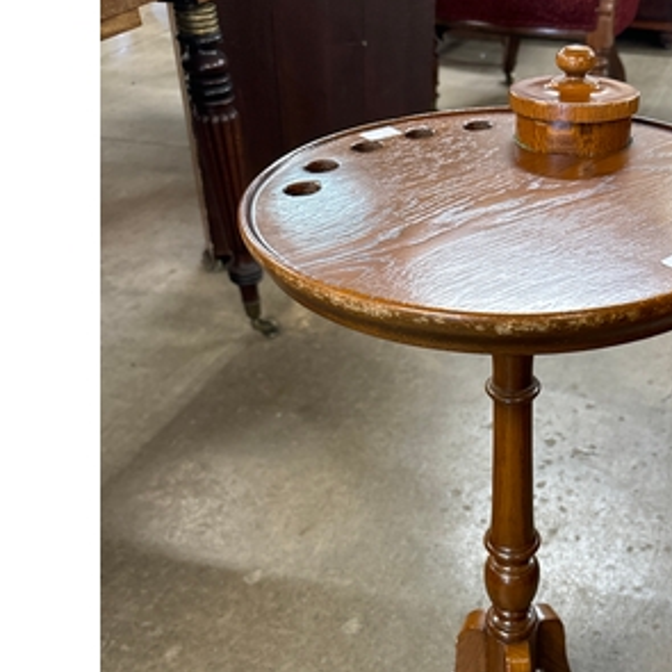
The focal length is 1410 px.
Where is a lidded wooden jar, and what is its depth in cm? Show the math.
Position in the image: (572, 110)
Edge pixels: (509, 103), (636, 110)
Span in pixels = √((636 - 509)² + (110 - 103)²) = 127 px
True span ≈ 10.1 cm
Distance = focal length · true span / span in pixels = 1410 · 10.1 / 127 = 112.1 cm
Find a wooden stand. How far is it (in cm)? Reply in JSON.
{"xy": [509, 648], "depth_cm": 123.2}
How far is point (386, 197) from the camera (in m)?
1.079
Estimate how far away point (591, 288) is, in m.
0.958
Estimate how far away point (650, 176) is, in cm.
111.4
